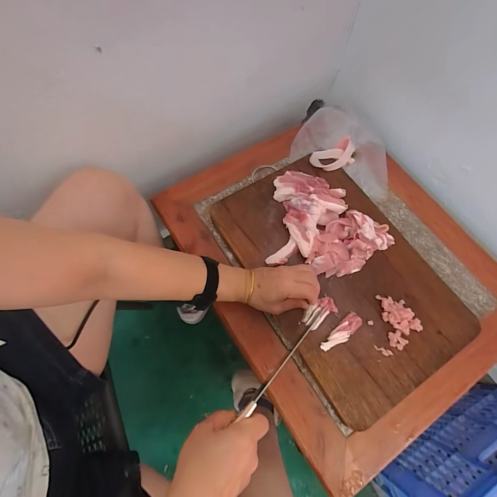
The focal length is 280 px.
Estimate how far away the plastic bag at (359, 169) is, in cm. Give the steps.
Opposite edges: (292, 142), (388, 187)
True size ≈ 24.8 cm
Size in pixels = √((388 - 292)² + (187 - 142)²) = 106 px
Depth = focal length · true size / size in pixels = 280 · 24.8 / 106 = 65.5 cm
